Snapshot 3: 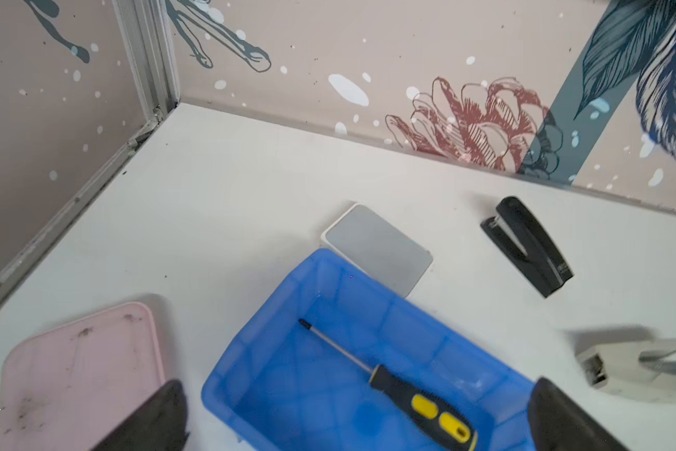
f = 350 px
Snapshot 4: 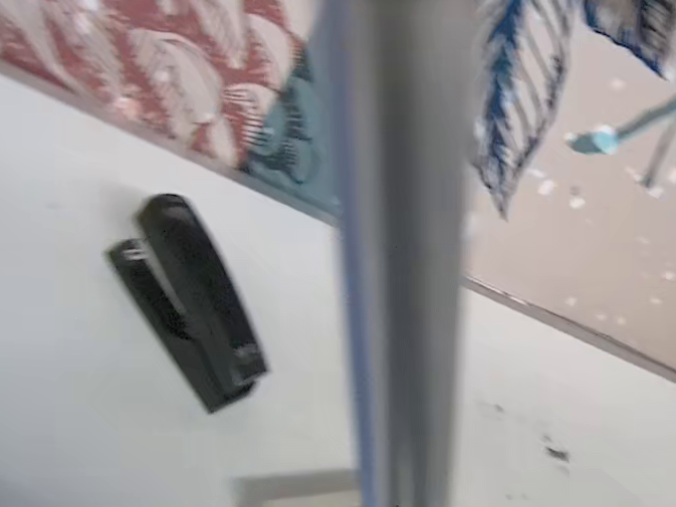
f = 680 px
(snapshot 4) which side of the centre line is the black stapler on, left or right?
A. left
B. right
A
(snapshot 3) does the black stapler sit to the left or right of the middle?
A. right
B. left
A
